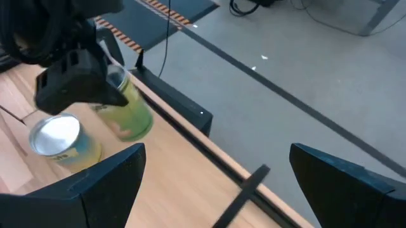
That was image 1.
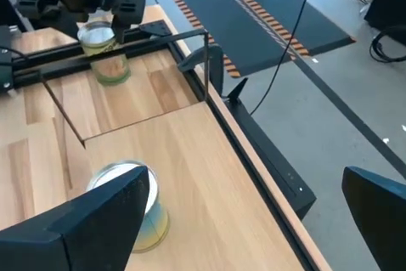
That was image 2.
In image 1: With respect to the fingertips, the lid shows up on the left side of the frame.
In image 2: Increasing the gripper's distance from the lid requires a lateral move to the right.
